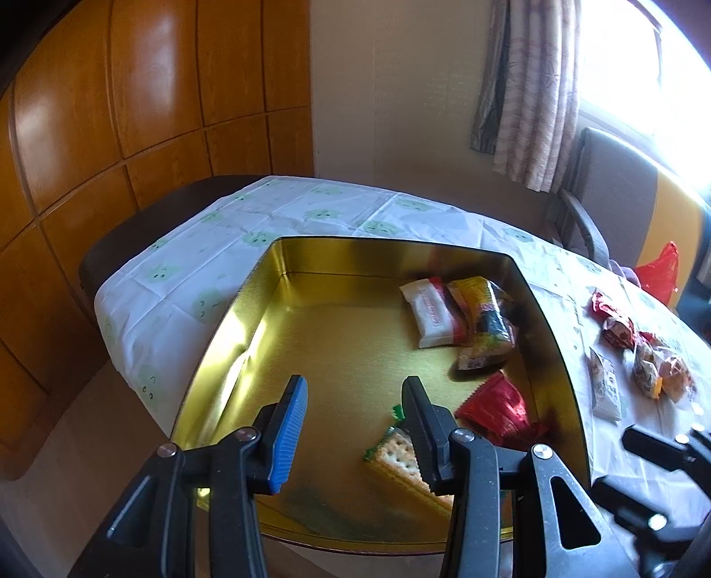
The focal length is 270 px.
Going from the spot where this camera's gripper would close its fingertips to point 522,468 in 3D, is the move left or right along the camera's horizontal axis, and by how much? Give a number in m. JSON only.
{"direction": "right", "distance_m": 0.053}

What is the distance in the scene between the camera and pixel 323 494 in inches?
6.30

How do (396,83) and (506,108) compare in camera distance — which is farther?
(396,83)

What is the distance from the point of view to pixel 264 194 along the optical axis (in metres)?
0.547

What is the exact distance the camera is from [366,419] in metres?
0.203

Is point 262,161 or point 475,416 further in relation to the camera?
point 262,161

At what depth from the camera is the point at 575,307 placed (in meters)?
0.295

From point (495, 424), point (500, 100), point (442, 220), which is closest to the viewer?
point (495, 424)

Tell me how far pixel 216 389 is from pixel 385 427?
140 mm

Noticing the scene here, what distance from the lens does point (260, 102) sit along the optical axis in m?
1.014

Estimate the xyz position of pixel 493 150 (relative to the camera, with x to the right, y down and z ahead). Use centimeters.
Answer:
(65.7, -74.5, 99.5)

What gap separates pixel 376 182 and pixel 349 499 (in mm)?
1599

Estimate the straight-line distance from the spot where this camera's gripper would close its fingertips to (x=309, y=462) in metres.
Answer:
0.097

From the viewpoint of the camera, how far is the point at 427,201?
50.8 centimetres

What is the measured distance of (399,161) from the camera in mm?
1332

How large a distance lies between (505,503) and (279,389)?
0.208 metres

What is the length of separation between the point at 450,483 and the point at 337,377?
17.5 centimetres

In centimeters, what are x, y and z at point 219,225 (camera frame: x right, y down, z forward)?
(-24.9, -15.8, 45.0)

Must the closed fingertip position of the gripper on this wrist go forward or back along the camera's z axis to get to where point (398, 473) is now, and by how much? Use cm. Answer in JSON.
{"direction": "forward", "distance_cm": 2.4}

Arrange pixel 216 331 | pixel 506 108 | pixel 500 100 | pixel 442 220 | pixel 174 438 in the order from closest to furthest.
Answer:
pixel 174 438, pixel 216 331, pixel 442 220, pixel 506 108, pixel 500 100

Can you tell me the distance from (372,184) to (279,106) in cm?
71.8

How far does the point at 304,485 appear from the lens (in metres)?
0.164

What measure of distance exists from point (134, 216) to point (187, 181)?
1.413ft

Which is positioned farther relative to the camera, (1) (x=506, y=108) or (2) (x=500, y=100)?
(2) (x=500, y=100)

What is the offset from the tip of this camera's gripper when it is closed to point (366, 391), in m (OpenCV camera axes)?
(0.012, 0.034, 0.091)

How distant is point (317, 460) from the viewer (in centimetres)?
17.9

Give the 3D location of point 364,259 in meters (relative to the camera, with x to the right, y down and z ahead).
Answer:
(0.013, -0.058, 0.311)
